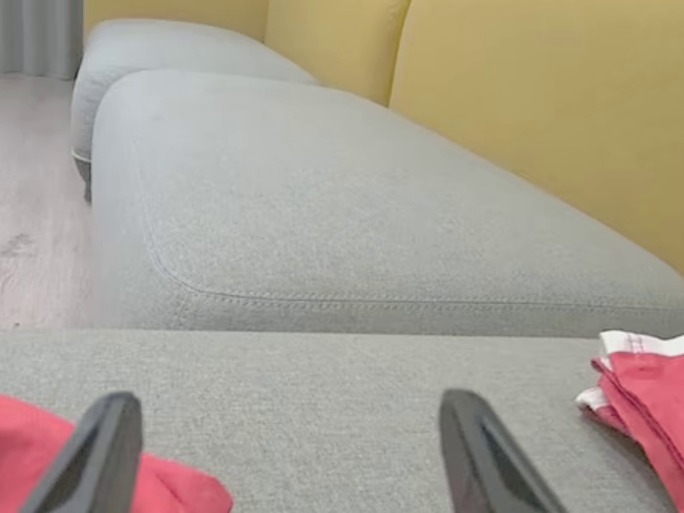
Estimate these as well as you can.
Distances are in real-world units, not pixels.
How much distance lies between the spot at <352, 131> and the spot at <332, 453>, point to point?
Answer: 82.2 cm
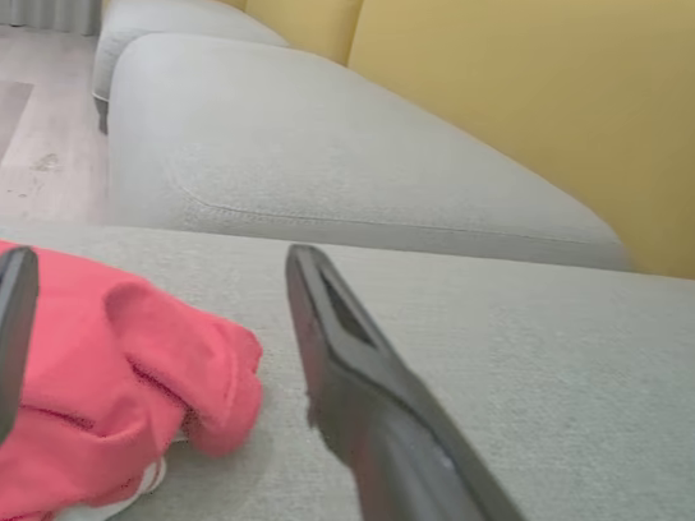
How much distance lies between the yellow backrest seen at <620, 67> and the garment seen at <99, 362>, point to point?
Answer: 88.4 cm
